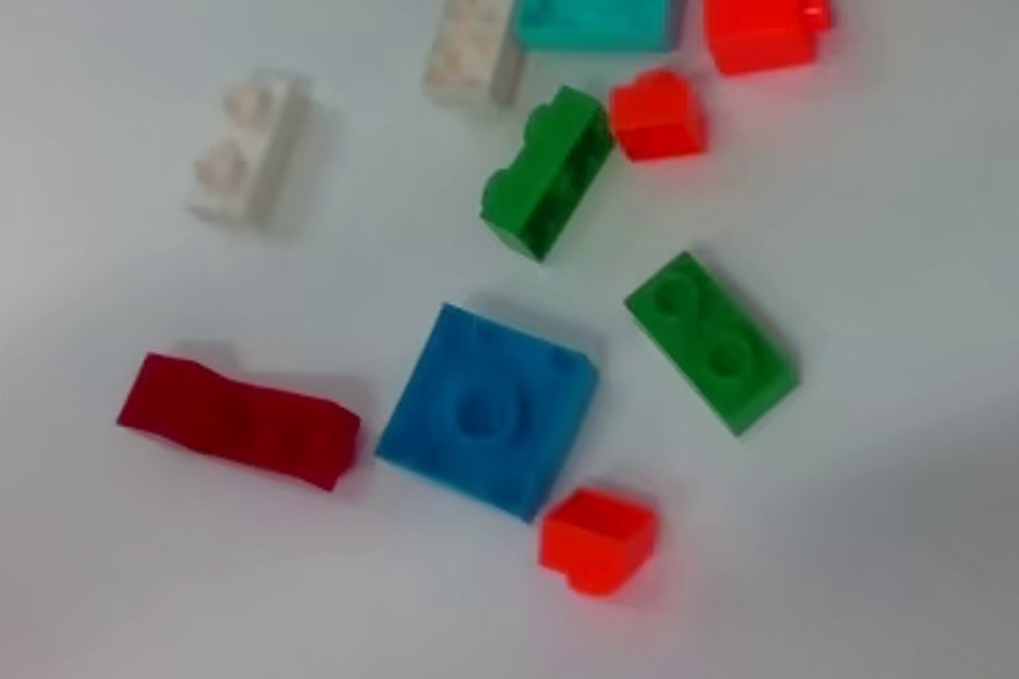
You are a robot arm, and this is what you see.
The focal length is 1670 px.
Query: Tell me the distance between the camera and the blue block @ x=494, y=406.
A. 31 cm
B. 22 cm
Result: A
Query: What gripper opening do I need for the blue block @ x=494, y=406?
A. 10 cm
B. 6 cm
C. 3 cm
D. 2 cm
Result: C
